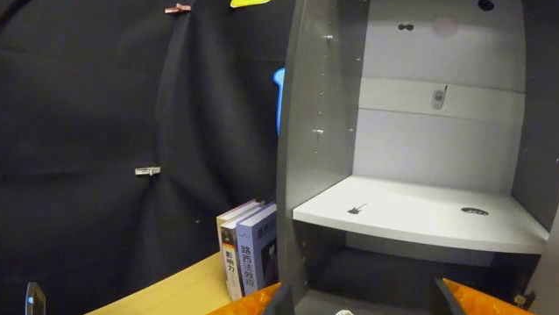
What's farther from the viewpoint: point (462,154) or point (191,99)?
point (191,99)
Estimate the camera's range to point (503,9). Report lengths in millimetres.
367
What's the camera depth reading for point (310,246), in millimetres?
433
Let me know whether point (519,215) is farther from the camera than 600 mm. (yes/no)
No
I'm trying to figure out if point (347,68) or point (154,161) is closer to the camera. Which?
point (347,68)
For the log: distance between point (191,99) and point (310,246), in millimetres?
716
